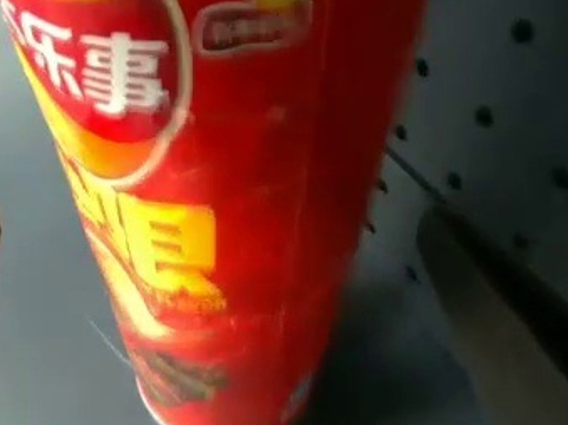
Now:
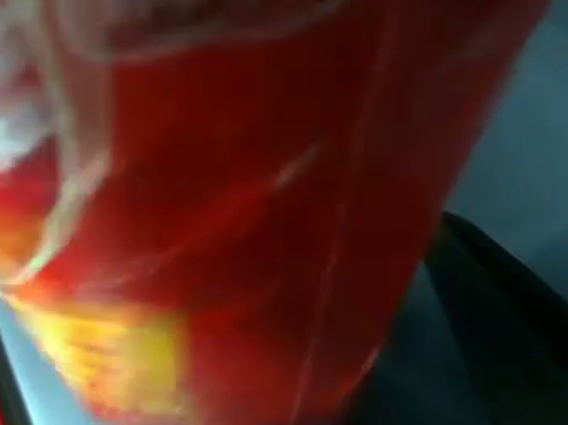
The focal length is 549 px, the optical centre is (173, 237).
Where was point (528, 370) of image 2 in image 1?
on the gripper
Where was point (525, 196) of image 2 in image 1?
out of view
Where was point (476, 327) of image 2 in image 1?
on the gripper
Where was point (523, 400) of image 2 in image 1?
on the gripper
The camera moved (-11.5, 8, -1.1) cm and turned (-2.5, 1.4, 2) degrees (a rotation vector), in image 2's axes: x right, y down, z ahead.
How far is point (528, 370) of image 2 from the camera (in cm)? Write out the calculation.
Same point in image 1: it moves with the camera, so can't triangulate
Estimated depth ≈ 8.4 cm
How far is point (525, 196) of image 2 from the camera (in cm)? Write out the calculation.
Same point in image 1: out of view, so can't triangulate
Estimated depth ≈ 22.2 cm
